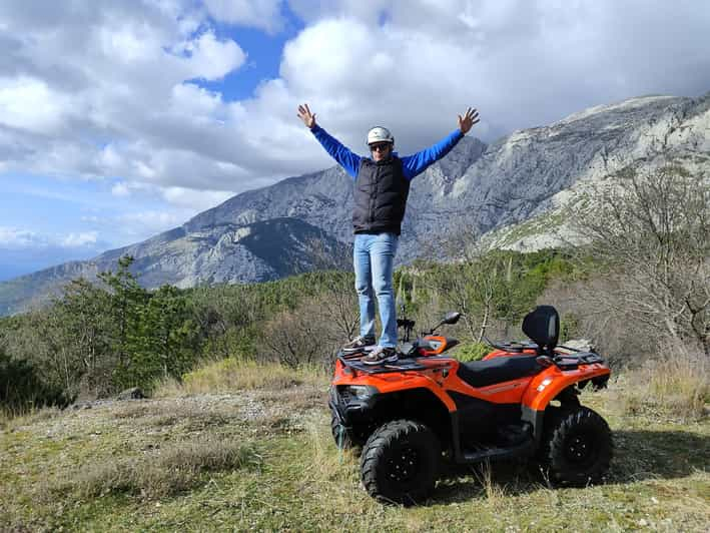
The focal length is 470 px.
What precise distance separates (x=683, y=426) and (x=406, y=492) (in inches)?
159

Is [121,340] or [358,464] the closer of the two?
[358,464]

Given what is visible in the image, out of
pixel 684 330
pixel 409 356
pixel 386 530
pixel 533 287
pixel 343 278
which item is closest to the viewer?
pixel 386 530

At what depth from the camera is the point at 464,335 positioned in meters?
22.7

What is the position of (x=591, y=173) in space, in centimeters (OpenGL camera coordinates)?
(782, 306, -1543)

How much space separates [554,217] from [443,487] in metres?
13.5

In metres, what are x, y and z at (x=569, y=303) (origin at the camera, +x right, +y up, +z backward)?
(9.43, -1.61, -20.52)

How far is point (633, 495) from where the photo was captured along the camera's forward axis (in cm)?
379

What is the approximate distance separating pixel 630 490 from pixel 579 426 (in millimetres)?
621

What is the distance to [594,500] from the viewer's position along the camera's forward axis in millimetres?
3697

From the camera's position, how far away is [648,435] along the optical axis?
205 inches

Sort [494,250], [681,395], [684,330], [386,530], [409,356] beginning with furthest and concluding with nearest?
[494,250] > [684,330] > [681,395] > [409,356] > [386,530]

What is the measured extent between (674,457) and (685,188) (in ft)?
29.0

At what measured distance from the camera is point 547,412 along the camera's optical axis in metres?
4.19

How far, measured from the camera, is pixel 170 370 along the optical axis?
34.9m

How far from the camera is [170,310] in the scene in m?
38.3

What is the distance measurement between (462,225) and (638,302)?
10679 mm

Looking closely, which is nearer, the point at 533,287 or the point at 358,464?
the point at 358,464

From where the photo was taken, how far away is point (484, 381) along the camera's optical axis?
402 centimetres

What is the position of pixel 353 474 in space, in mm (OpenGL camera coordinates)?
(-9, -1786, -4008)

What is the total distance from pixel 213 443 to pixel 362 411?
170 centimetres

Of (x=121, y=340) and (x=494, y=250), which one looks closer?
(x=494, y=250)

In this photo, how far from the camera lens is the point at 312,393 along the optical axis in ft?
23.0
